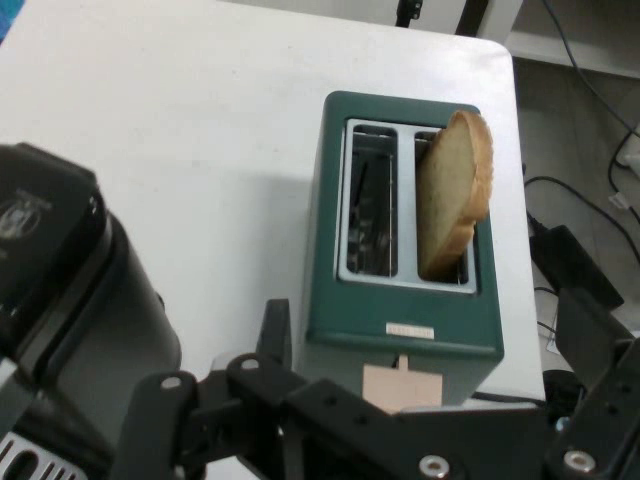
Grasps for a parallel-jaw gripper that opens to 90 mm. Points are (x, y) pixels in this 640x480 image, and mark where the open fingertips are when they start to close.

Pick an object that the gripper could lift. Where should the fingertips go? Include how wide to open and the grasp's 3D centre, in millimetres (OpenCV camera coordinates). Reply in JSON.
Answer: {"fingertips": [[436, 169], [496, 175]], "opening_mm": 42, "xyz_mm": [102, -47, 425]}

